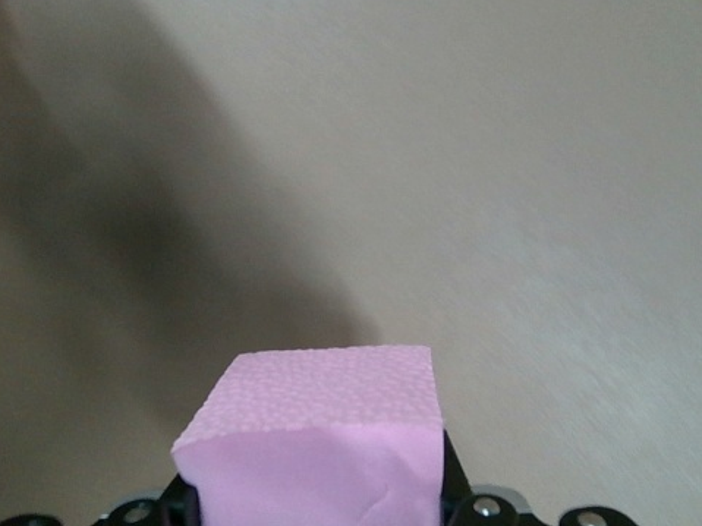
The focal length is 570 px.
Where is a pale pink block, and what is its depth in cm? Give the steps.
Position in the image: (311, 450)
Opposite edges: (179, 471), (441, 471)
Size in pixels = 441 - 179 = 262 px
Real size ~ 5.7 cm
Distance = focal length * real size / size in pixels = 570 * 5.7 / 262 = 12.4 cm
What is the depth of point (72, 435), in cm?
23.1
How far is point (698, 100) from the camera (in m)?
0.23
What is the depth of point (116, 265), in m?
0.23
